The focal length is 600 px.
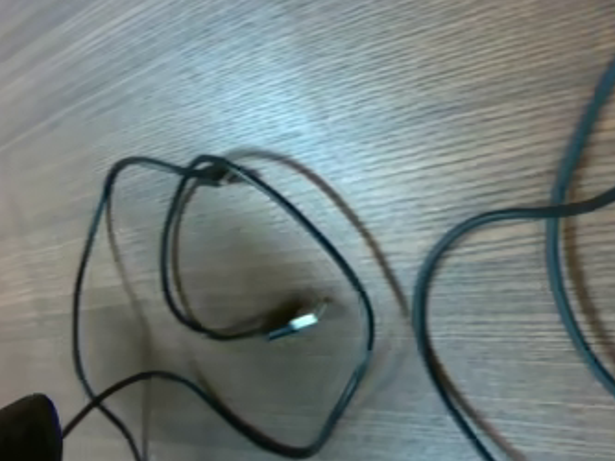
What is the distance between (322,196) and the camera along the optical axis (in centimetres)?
24.1

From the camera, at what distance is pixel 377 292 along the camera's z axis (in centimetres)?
23.4

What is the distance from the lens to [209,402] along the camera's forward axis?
305mm

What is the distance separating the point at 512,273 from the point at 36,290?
0.986 feet

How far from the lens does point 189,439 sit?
32.2 cm

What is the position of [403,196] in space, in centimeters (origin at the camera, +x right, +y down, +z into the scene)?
(3.6, -1.3, 21.9)

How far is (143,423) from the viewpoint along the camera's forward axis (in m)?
0.344

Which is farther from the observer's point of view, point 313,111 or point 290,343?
point 290,343

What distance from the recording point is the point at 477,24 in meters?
0.191

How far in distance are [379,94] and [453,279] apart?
0.072 meters

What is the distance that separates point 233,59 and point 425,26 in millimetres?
90

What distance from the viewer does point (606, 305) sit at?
0.183 m

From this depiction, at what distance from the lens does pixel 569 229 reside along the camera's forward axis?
7.31 inches

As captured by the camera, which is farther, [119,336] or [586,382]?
[119,336]

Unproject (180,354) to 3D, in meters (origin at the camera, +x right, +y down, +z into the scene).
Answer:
(-0.064, 0.063, 0.313)

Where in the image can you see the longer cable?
[554,251]

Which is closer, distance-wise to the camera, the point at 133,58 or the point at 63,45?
the point at 133,58

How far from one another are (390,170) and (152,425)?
20.9cm
